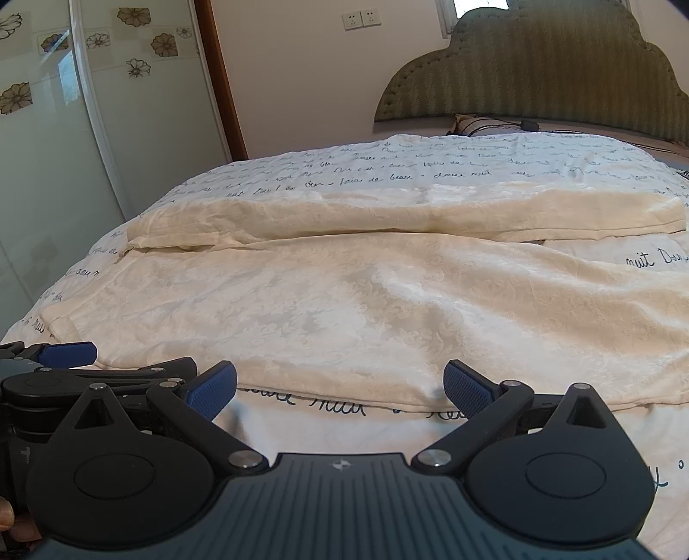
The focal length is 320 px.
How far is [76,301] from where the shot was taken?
0.337m

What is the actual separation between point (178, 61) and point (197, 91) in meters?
0.211

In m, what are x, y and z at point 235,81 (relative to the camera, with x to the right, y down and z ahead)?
(-0.596, -1.148, 1.420)

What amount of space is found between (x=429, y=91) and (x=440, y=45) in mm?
257

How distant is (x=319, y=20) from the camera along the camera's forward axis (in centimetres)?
115.8

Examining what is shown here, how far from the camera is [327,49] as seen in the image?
1.248 metres

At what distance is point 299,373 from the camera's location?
199 mm

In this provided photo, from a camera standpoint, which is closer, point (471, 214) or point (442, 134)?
point (471, 214)

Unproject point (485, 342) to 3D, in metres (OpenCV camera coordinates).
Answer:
(0.092, 0.033, 0.193)

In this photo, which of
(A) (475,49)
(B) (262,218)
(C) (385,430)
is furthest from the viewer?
(A) (475,49)

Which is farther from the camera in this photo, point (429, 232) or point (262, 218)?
point (262, 218)

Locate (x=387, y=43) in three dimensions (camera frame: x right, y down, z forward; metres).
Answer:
(0.205, -1.167, 1.179)

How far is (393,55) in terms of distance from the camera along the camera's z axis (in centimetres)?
121.0

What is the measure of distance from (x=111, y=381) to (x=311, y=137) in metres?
1.678

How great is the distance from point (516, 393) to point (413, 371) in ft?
0.355

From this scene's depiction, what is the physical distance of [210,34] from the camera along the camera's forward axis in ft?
3.968

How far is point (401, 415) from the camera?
16.9 cm

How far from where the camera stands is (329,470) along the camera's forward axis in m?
0.054

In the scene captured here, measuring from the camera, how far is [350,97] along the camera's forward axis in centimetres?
138.2

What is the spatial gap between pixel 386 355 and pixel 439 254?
0.127 m

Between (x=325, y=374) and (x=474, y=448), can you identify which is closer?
(x=474, y=448)

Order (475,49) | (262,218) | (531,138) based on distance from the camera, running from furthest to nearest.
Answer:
(475,49) → (531,138) → (262,218)

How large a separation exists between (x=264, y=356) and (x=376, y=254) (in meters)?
0.148
